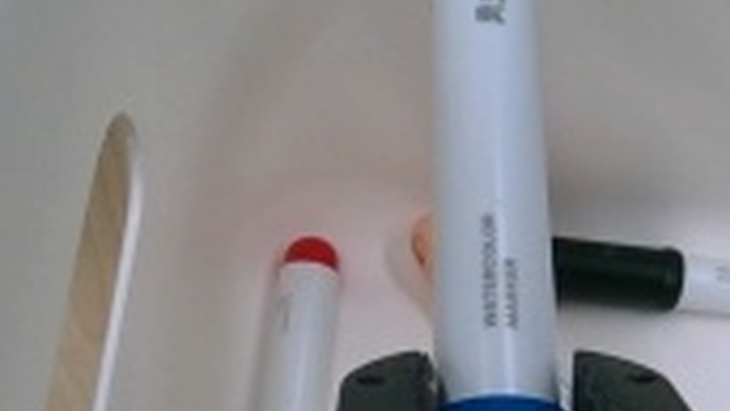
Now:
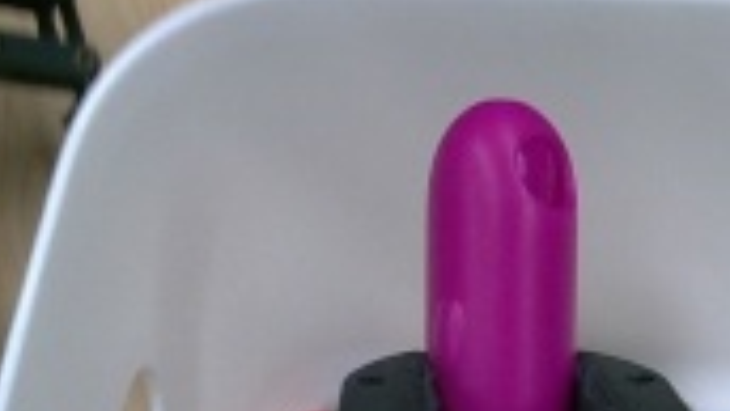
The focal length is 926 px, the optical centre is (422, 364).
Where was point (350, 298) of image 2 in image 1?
[336, 108]
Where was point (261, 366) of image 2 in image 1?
[239, 180]
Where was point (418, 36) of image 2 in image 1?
out of view
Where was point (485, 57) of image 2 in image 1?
out of view
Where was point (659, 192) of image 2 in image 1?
out of view
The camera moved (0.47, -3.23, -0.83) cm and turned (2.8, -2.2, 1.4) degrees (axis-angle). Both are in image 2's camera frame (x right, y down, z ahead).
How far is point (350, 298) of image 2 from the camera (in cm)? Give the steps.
In image 1: (336, 108)
Lens distortion: small
With the camera's turn undone = (336, 108) rotated by (-2.8, 2.2, -1.4) degrees = (367, 158)
Parallax in y = 158 - 298 = -140 px
Pixels from centre = 158 - 364 = -206 px
Depth = (focal length · move down - pixels from centre · move ahead) / parallax = (926 · (-3.23) - (-206) · (-0.83)) / (-140) = (-2990.98 - 170.98) / (-140) = -3161.96 / (-140) = 22.6 cm
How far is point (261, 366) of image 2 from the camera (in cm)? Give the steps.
In image 1: (239, 180)
Lens distortion: small
With the camera's turn undone = (239, 180) rotated by (-2.8, 2.2, -1.4) degrees = (273, 232)
Parallax in y = 232 - 366 = -134 px
Pixels from centre = 232 - 364 = -132 px
Depth = (focal length · move down - pixels from centre · move ahead) / parallax = (926 · (-3.23) - (-132) · (-0.83)) / (-134) = (-2990.98 - 109.56) / (-134) = -3100.54 / (-134) = 23.1 cm
